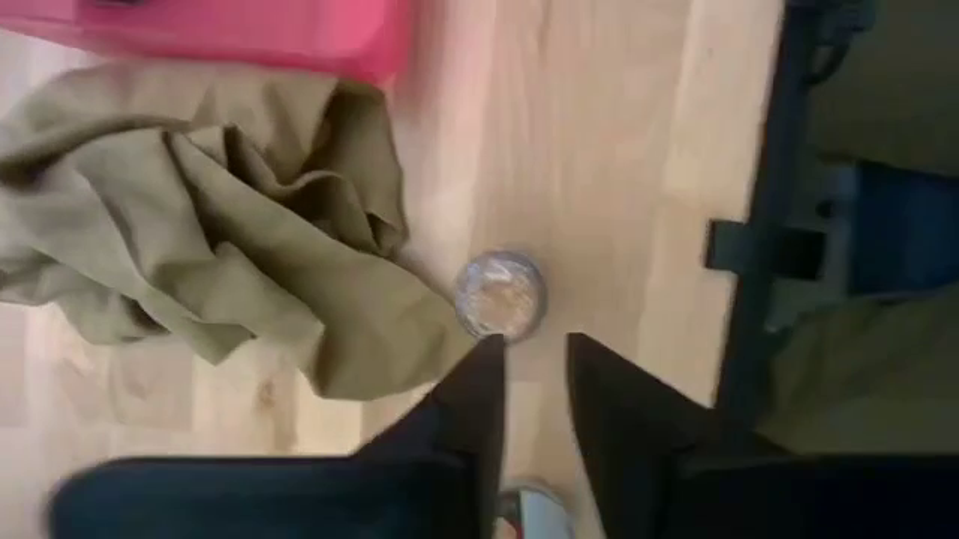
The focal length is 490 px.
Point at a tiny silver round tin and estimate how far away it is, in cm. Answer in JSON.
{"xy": [499, 292], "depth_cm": 19.2}
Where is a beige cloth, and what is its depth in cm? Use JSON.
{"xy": [210, 225], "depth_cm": 18.1}
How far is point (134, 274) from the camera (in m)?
0.167
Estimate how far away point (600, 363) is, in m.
0.086
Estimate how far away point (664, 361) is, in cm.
25.0
